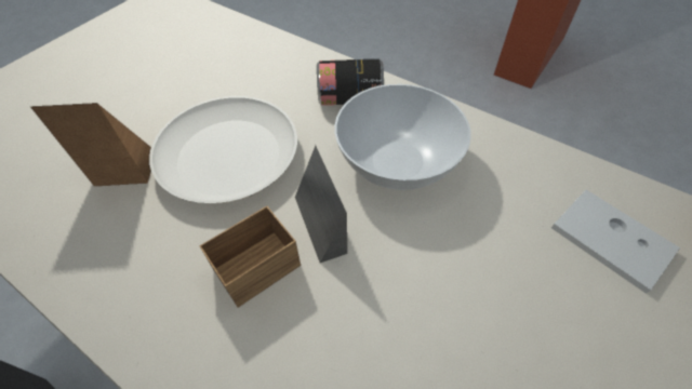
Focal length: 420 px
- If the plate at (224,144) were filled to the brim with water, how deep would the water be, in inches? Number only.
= 1
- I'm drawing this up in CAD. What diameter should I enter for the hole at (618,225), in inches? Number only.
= 1
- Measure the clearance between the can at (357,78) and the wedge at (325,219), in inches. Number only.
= 6
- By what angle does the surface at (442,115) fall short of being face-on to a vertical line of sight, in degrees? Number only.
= 67
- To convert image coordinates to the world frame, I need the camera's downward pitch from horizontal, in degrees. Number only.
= 53
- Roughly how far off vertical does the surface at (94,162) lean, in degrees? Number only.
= 0
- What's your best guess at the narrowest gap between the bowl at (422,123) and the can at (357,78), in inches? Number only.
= 1
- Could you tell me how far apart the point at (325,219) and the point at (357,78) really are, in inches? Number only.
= 11
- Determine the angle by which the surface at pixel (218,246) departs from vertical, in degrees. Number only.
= 0
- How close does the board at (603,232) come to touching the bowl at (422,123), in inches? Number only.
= 6
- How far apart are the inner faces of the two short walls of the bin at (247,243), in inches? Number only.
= 4
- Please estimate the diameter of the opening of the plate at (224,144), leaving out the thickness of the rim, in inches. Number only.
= 8
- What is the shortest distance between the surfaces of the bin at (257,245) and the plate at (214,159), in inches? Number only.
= 2
